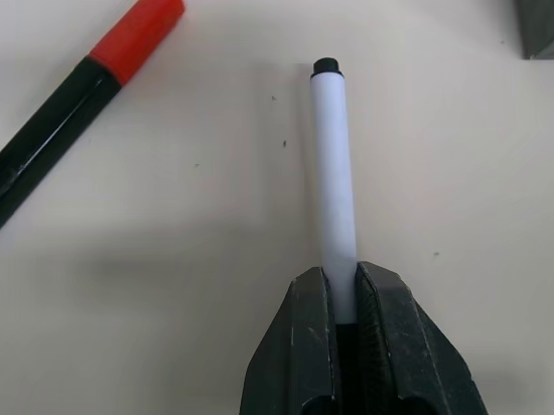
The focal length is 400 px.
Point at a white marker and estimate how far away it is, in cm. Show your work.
Pixel: (327, 80)
Opposite edges: (327, 58), (343, 324)
Span in the image = sqrt((343 - 327)^2 + (324 - 58)^2) = 266 px
Real span ≈ 6.6 cm
Depth = focal length * real span / span in the image = 400 * 6.6 / 266 = 9.9 cm
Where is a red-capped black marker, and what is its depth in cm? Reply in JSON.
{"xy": [106, 70], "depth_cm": 11.5}
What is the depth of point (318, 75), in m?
0.099
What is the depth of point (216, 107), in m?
0.122
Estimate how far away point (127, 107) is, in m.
0.122
